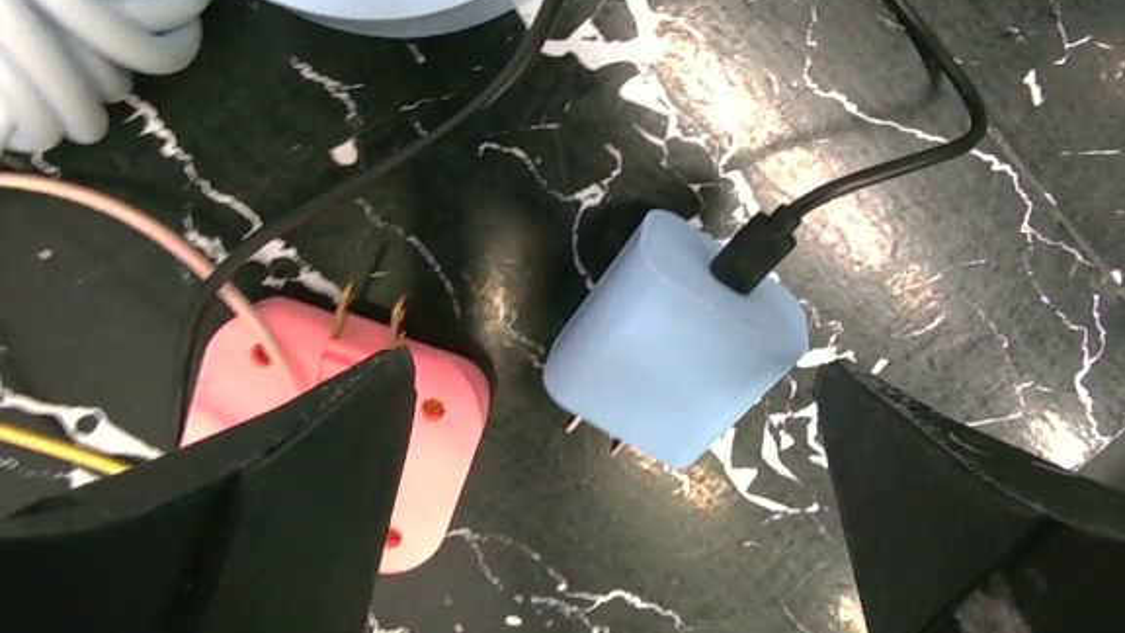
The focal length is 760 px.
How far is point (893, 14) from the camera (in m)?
0.18
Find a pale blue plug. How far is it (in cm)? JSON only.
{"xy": [666, 354], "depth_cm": 15.5}
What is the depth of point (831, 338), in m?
0.20
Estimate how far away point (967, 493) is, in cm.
9.0
